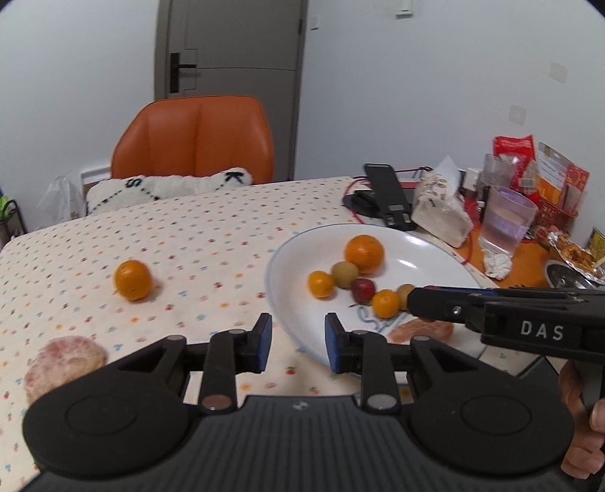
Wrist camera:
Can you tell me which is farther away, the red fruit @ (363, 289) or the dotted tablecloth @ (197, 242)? The dotted tablecloth
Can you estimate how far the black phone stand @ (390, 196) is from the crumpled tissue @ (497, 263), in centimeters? 19.1 centimeters
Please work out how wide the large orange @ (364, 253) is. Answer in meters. 0.042 meters
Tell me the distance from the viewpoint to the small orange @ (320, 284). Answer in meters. 0.250 meters
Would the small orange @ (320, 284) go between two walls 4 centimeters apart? Yep
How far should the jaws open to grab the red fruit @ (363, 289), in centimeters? 2.3 centimeters
